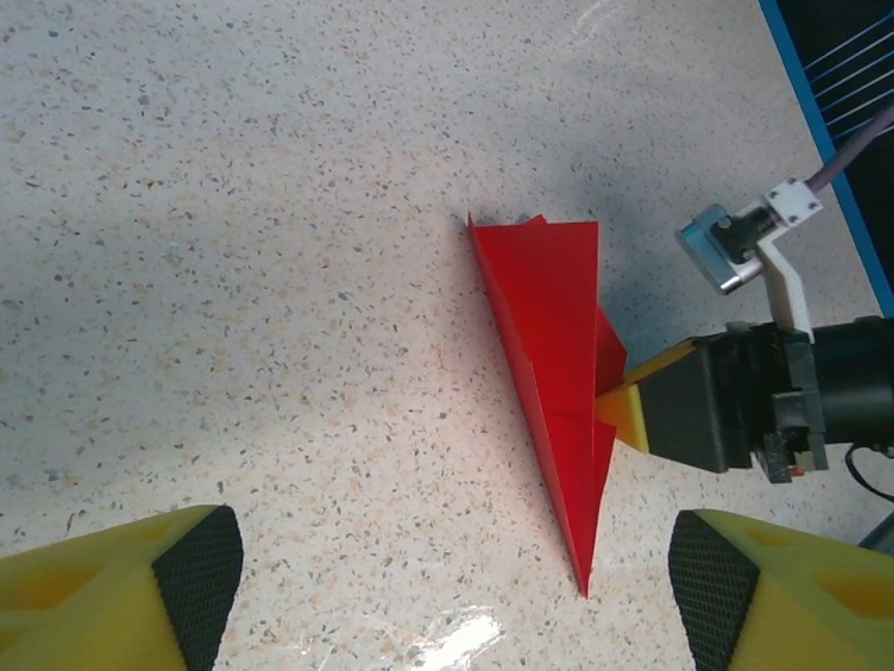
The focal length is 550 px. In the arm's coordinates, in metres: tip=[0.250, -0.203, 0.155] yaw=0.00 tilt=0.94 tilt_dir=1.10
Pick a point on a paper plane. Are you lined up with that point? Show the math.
Paper plane: at (545, 336)
Going straight down, the gripper lands at: (259, 524)
Error right in the picture ≈ 0.117 m
Error up in the picture ≈ 0.088 m
Picture right, in the arm's axes = (cos(yaw), sin(yaw)) = (cos(0.00), sin(0.00)) = (1.000, 0.000)
Picture up, in the arm's axes = (-sin(yaw), cos(yaw)) = (0.000, 1.000)
Move = error right × picture right + error up × picture up = 0.117 × (1.000, 0.000) + 0.088 × (0.000, 1.000) = (0.117, 0.088) m
Target = tip + move = (0.250, -0.203) + (0.117, 0.088) = (0.367, -0.115) m
Length of the move = √(0.117² + 0.088²) = 0.146 m
Lined up (within 0.02 m)? 0.146 ≥ 0.02, so no
